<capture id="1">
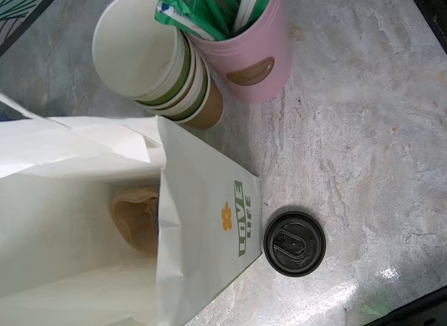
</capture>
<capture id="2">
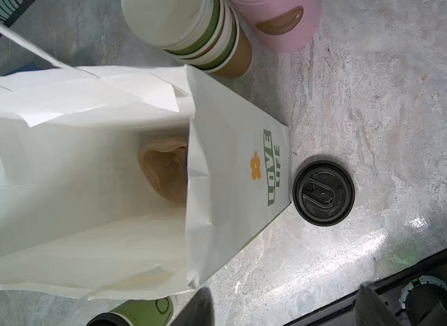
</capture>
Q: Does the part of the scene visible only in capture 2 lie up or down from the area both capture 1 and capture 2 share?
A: down
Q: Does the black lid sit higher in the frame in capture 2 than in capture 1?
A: yes
